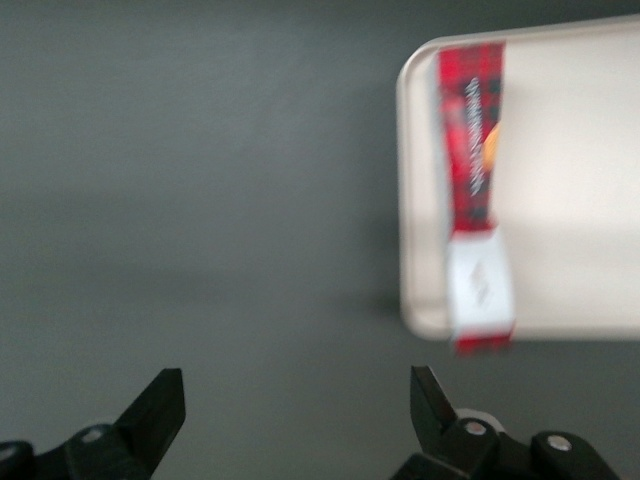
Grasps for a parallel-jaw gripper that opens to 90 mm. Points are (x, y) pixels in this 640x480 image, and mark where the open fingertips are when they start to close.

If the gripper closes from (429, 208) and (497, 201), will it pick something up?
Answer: Yes

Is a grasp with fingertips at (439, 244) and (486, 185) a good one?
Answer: No

